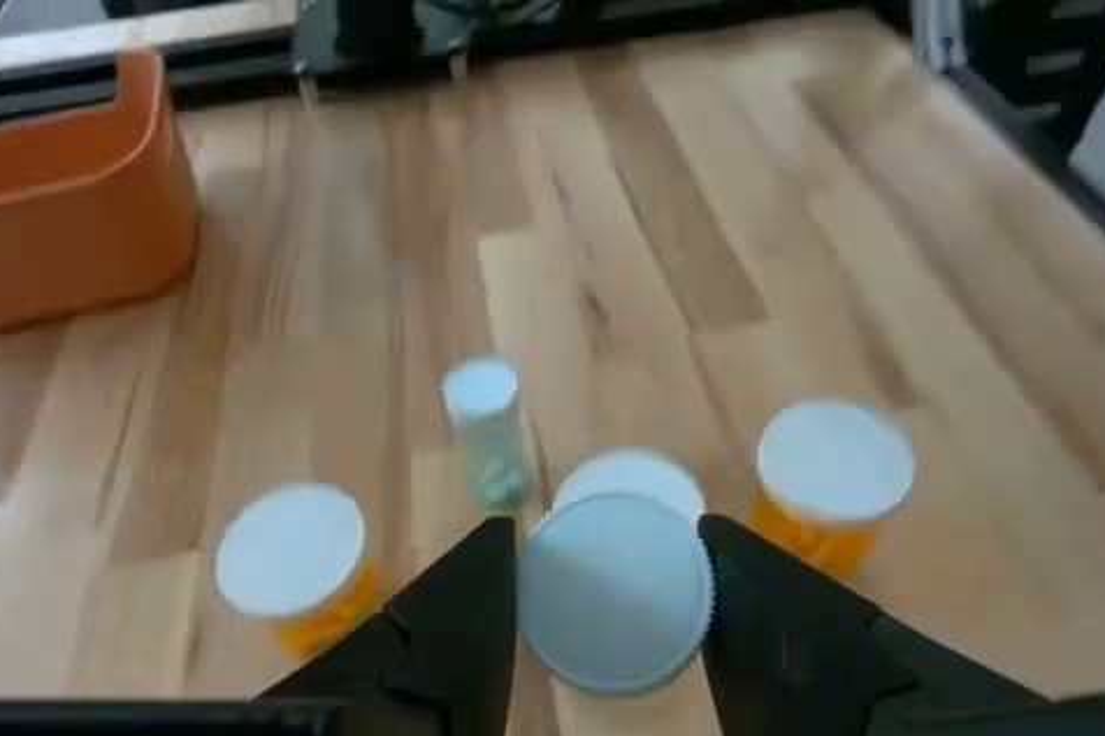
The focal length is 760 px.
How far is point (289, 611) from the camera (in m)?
0.212
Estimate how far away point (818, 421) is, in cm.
23.6
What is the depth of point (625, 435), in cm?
32.1
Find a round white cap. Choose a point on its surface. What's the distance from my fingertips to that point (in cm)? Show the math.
Where the fingertips would meet: at (615, 556), depth: about 11.0 cm
Round white cap: at (616, 565), depth: about 9.4 cm
Ahead = object depth - fingertip depth = 9.4 - 11.0 = -1.6 cm
Right of the fingertips: about -0.1 cm
Down from the fingertips: about -0.1 cm
Total distance = sqrt(ahead^2 + right^2 + down^2) = sqrt((-1.6)^2 + (-0.1)^2 + (-0.1)^2) = 1.6 cm
